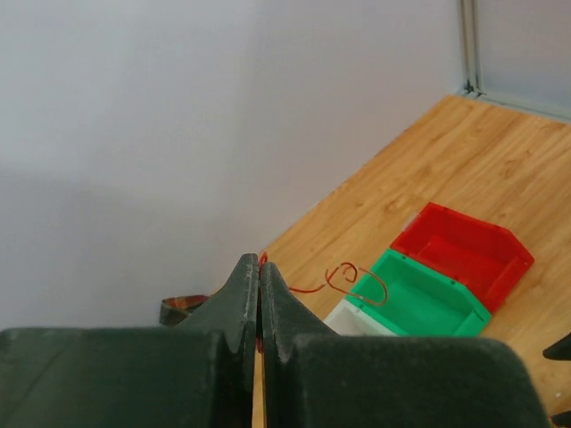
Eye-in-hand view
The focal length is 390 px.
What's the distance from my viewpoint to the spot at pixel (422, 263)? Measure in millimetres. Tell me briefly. About 644 mm from the camera.
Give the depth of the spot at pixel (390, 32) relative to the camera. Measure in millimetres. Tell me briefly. Depth: 826 mm.
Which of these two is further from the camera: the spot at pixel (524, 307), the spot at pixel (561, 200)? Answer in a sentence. The spot at pixel (561, 200) is further.
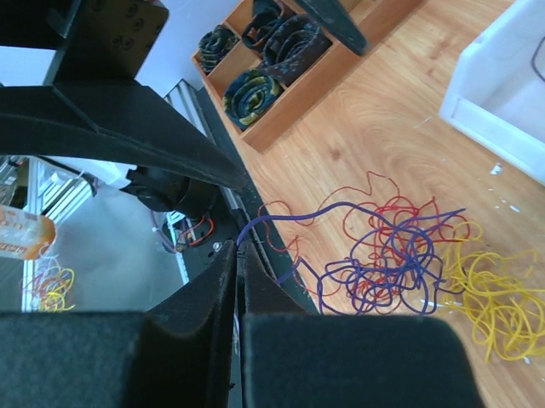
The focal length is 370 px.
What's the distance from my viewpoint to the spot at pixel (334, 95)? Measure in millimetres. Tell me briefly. About 498 mm from the camera.
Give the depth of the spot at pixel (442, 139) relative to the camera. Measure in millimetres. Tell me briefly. Depth: 394 mm.
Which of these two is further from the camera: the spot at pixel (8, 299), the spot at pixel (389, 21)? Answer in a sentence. The spot at pixel (8, 299) is further.
